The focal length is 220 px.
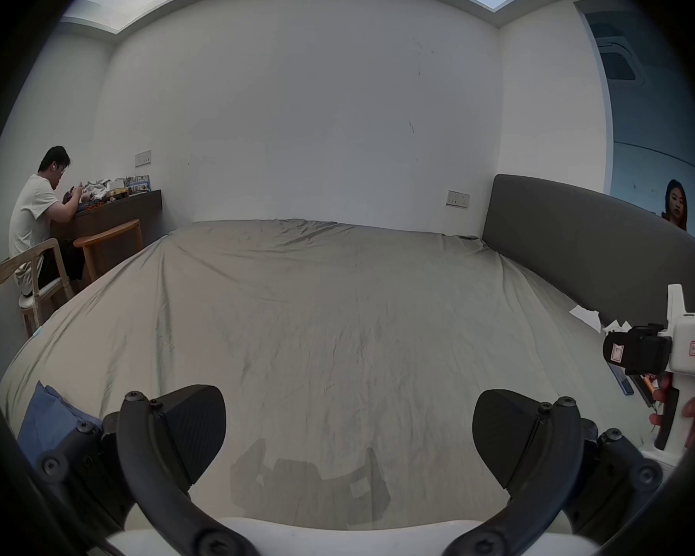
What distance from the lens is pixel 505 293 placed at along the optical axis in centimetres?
64.5

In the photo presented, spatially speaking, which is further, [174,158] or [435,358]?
[174,158]

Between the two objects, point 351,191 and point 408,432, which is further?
point 351,191

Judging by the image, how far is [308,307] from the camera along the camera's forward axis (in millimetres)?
494

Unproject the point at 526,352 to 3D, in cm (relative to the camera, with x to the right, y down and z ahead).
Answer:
(41.3, 17.2, 38.1)

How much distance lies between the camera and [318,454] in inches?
8.21

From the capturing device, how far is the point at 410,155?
45.32 inches

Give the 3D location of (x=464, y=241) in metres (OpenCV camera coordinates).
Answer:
(0.742, -0.232, 1.265)

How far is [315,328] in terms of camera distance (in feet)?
1.412

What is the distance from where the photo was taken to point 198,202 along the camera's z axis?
1154mm

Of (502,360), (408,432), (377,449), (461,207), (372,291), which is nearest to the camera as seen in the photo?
(377,449)

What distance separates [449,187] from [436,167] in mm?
158

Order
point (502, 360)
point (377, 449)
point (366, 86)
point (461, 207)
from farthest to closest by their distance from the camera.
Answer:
1. point (461, 207)
2. point (366, 86)
3. point (502, 360)
4. point (377, 449)

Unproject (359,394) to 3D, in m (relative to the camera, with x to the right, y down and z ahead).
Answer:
(0.017, 0.173, 0.299)

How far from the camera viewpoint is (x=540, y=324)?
1.577 feet

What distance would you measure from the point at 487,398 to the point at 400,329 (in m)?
0.383

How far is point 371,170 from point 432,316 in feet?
3.255

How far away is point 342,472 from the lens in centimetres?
18.9

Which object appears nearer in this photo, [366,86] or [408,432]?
[408,432]

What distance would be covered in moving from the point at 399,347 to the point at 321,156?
44.32 inches

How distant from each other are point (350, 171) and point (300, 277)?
83.5cm

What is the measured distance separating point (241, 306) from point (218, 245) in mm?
501

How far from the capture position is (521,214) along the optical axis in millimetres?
967
